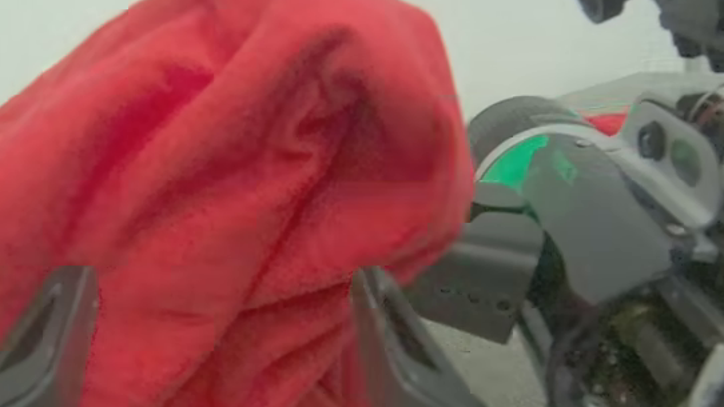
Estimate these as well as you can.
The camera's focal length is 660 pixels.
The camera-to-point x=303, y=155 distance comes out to twelve centimetres.
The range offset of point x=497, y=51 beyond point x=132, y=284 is one hundred eight centimetres.
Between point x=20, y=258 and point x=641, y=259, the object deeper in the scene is point x=641, y=259.
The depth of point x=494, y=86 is one hundred twenty-two centimetres.
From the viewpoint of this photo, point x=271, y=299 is thirteen centimetres away.
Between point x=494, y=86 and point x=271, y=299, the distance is one hundred fourteen centimetres.
